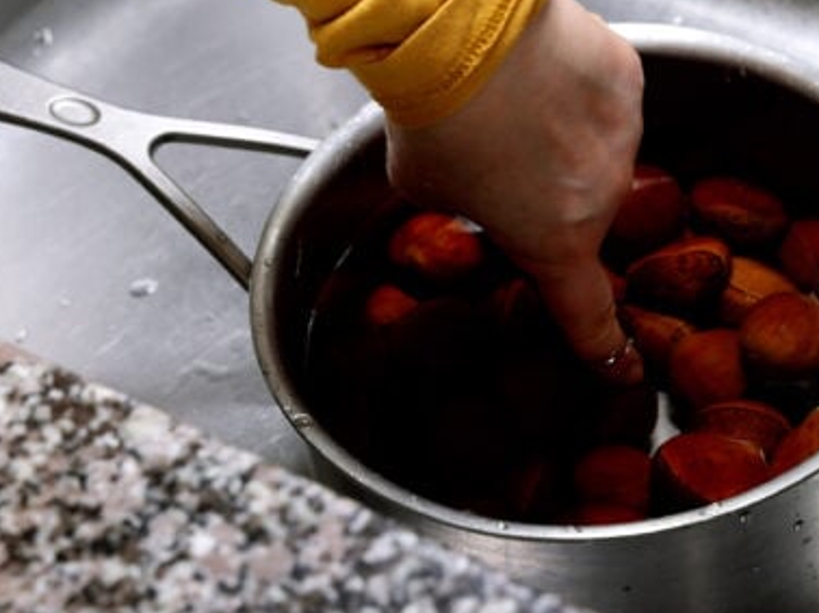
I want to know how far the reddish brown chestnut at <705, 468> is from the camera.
In camera coordinates, the reddish brown chestnut at <705, 468> has a depth of 0.768m.

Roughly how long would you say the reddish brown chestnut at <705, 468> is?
In the real world, the longest dimension of the reddish brown chestnut at <705, 468> is about 0.033m.

